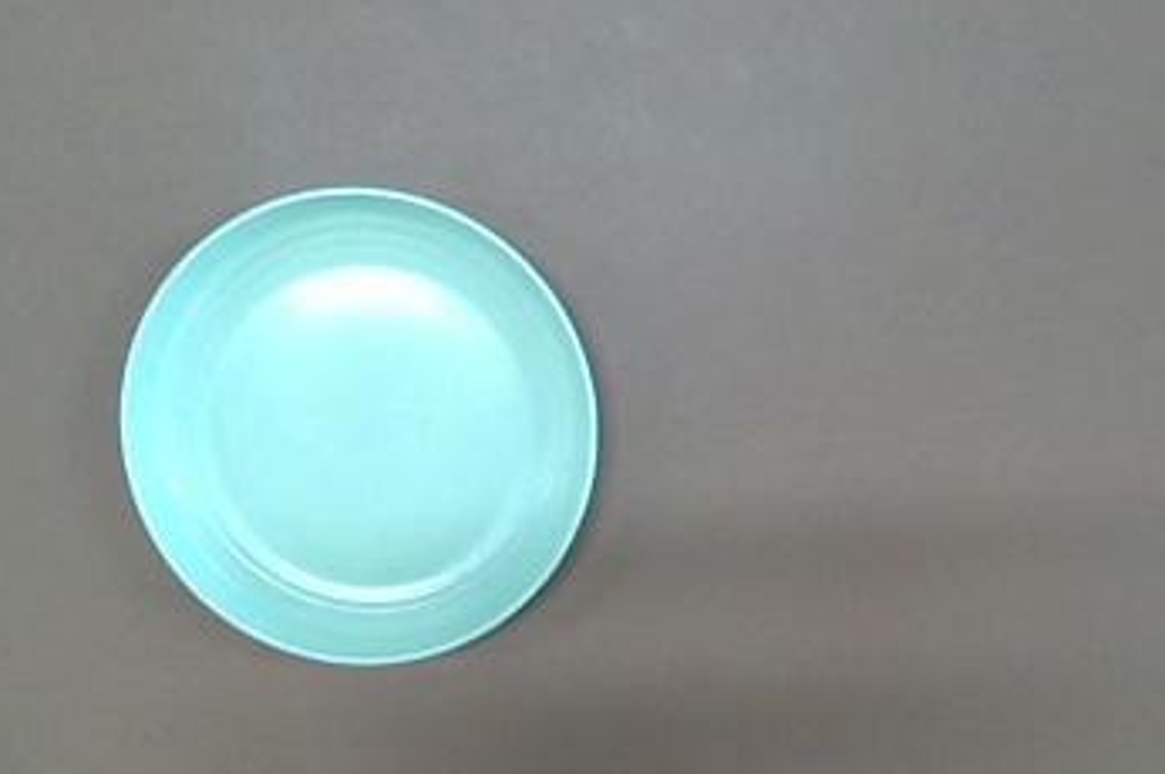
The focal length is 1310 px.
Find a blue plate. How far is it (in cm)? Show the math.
Position in the image: (355, 398)
Edge pixels: (122, 425), (594, 425)
Span in pixels = 594 - 122 = 472 px
Real span ≈ 19.8 cm
Distance = focal length · real span / span in pixels = 1310 · 19.8 / 472 = 55.0 cm
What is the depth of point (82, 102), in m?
0.543
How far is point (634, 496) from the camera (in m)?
0.565
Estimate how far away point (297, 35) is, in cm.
53.5
